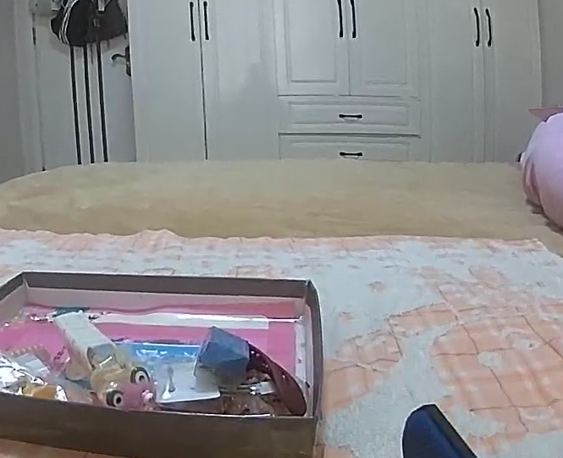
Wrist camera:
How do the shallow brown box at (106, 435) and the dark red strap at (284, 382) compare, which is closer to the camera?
The shallow brown box
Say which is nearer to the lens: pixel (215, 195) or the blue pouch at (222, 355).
The blue pouch at (222, 355)
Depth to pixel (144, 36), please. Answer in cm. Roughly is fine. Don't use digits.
Two hundred seventy-one centimetres
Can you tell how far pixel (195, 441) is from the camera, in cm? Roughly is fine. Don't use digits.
Twenty-eight centimetres
